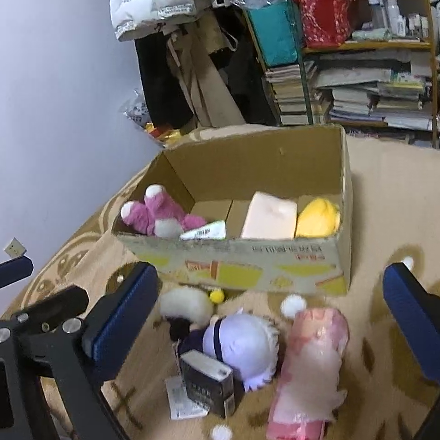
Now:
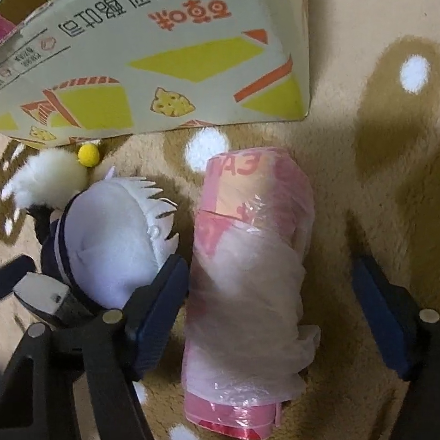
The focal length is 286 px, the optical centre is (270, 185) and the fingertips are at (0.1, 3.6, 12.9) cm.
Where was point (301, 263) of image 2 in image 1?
[340, 359]
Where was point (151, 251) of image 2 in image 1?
[268, 350]
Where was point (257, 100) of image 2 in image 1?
[325, 286]
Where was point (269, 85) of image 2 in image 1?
[332, 281]
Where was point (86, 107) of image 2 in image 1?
[231, 274]
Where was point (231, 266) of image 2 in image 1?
[307, 358]
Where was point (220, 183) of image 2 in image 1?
[304, 322]
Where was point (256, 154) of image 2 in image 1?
[322, 311]
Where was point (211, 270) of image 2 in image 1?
[296, 360]
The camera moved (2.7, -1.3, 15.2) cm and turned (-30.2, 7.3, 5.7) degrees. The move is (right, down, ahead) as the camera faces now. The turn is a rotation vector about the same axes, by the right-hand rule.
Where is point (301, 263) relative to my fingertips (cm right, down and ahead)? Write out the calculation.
Same point in image 1: (340, 359)
Lens distortion: too large to triangulate
Estimated depth ≈ 11.4 cm
Right of the camera = (x − centre x) × depth / focal length = (301 − 270) × 11.4 / 286 = 1.2 cm
Down from the camera = (y − centre y) × depth / focal length = (263 − 185) × 11.4 / 286 = 3.1 cm
From the fingertips = (right, down, depth) − fingertips = (1.2, 3.1, 11.4) − (0.1, 3.6, 12.9) = (1.1, -0.5, -1.5) cm
Would the fingertips close on that exact spot? yes
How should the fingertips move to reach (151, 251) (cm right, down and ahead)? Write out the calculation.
Same point in image 1: (268, 350)
Lens distortion: too large to triangulate
Estimated depth ≈ 11.5 cm
Right of the camera ≈ -5.2 cm
Down from the camera ≈ 2.9 cm
From the fingertips = (right, down, depth) − fingertips = (-5.2, 2.9, 11.5) − (0.1, 3.6, 12.9) = (-5.3, -0.7, -1.4) cm
Would the fingertips close on that exact spot? no
